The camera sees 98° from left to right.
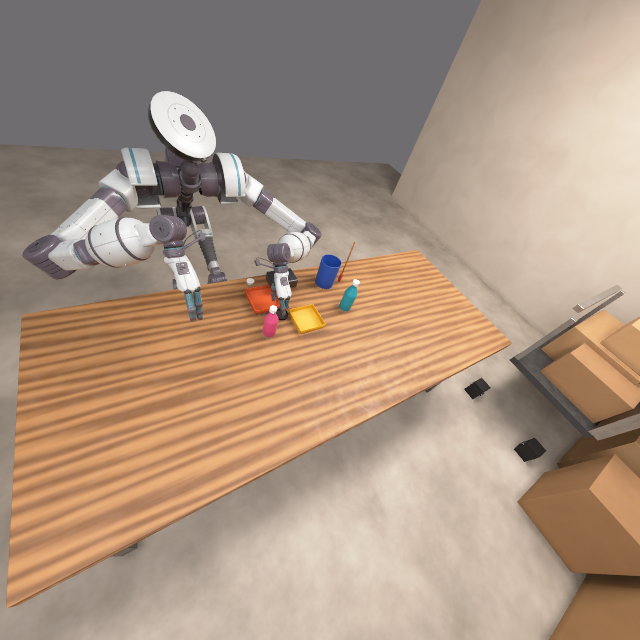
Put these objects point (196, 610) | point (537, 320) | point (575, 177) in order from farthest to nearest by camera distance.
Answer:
point (537, 320) → point (575, 177) → point (196, 610)

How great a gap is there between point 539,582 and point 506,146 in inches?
146.11

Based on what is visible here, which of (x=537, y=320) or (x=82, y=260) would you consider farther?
(x=537, y=320)

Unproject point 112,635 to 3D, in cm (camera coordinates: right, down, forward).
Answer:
(-81.9, 124.5, 109.5)

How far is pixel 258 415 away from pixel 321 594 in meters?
1.021

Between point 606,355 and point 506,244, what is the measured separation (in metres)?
1.814

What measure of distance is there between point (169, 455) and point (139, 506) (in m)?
0.141

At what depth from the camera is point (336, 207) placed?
378.8 centimetres

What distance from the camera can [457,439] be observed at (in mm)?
2016

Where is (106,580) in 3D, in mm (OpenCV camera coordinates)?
(-909, 1109, 1181)

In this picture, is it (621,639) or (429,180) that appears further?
(429,180)

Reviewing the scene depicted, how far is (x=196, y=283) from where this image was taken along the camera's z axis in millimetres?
902

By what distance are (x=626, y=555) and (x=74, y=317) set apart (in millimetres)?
2794

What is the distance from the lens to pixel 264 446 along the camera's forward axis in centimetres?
96.8

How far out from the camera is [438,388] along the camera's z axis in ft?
7.434

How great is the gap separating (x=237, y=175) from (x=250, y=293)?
55.3cm

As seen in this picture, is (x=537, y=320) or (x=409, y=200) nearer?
(x=537, y=320)

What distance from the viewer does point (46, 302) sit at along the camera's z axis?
189.8cm

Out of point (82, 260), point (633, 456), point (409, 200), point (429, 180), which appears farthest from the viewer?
point (409, 200)

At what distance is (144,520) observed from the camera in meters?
0.772

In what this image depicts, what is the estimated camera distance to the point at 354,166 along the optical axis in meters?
4.914

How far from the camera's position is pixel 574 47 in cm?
239.4

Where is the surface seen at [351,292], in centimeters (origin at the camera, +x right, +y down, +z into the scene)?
(15.8, -13.8, 139.2)
